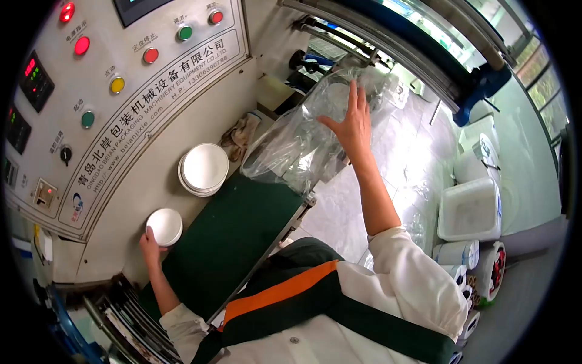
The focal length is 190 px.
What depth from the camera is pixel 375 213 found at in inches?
13.38

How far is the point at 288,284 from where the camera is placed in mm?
254

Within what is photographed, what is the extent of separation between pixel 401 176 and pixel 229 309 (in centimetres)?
174.7

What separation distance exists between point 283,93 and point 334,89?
0.180m

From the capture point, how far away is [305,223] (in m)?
1.350

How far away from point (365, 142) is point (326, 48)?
6.304 feet

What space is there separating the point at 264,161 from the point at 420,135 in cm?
205.8

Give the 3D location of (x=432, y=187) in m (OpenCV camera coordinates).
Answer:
(1.479, 0.158, 1.509)

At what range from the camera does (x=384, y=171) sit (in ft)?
5.003

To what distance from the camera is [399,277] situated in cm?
17.8

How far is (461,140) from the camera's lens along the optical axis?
1719mm

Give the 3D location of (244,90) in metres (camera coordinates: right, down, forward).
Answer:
(-0.128, -0.238, 0.495)

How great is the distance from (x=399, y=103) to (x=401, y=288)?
168.8 cm

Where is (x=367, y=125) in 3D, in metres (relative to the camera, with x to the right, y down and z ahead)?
(0.161, -0.096, 0.349)

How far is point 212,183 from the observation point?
17.55 inches

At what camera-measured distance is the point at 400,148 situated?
163.5cm

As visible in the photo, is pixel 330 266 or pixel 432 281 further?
pixel 330 266

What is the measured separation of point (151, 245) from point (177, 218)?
0.368 ft

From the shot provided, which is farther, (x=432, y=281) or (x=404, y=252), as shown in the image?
(x=404, y=252)

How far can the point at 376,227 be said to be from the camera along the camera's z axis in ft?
1.138
